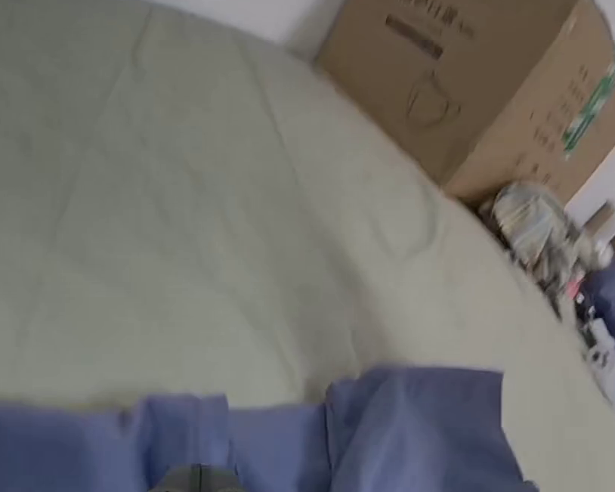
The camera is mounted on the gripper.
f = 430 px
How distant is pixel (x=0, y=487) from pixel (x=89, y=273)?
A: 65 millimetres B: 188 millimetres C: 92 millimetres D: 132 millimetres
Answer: D
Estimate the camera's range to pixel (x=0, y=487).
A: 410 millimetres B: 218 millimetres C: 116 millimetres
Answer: C
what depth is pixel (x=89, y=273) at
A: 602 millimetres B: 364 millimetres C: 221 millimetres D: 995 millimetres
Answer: C
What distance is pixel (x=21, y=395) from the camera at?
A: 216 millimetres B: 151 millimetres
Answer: B
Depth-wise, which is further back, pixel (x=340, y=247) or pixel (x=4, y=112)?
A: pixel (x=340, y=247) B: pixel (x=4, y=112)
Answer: A
